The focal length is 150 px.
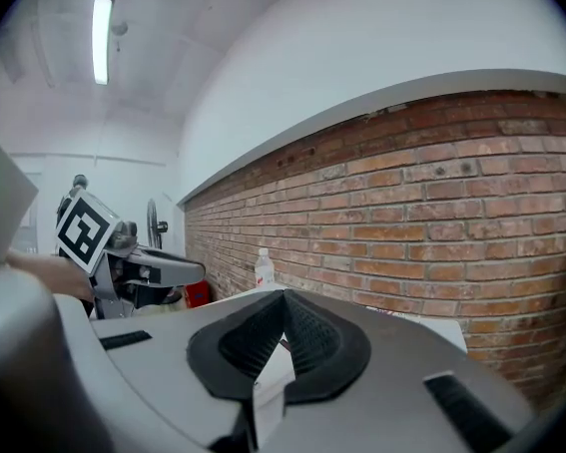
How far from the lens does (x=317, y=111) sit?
16.52 inches

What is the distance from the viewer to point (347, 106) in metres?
0.375

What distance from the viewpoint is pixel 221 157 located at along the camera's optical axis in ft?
3.003

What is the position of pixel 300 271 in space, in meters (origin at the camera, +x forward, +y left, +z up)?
(0.676, -0.082, -0.208)

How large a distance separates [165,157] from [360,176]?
3043 millimetres

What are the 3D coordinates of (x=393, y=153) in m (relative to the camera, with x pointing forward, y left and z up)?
(0.395, -0.364, 0.236)

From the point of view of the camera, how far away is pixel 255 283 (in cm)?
91.9

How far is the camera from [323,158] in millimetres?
575

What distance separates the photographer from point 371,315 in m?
0.071

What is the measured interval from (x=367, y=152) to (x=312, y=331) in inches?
22.47

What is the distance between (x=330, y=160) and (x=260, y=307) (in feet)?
1.975

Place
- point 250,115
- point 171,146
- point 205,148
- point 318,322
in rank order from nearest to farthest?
point 318,322, point 250,115, point 205,148, point 171,146

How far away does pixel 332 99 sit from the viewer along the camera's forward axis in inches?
14.91

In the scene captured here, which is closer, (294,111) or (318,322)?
(318,322)

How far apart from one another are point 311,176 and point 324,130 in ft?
0.691

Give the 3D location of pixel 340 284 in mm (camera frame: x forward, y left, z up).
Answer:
(546, -222, -227)

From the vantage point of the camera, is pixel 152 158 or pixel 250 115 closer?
pixel 250 115

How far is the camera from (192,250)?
196.4 cm

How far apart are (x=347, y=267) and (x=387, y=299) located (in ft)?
0.588

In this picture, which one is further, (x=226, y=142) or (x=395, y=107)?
(x=226, y=142)

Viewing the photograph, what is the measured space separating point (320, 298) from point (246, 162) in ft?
2.909

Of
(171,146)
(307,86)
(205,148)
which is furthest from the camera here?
(171,146)

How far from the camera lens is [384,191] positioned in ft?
1.410
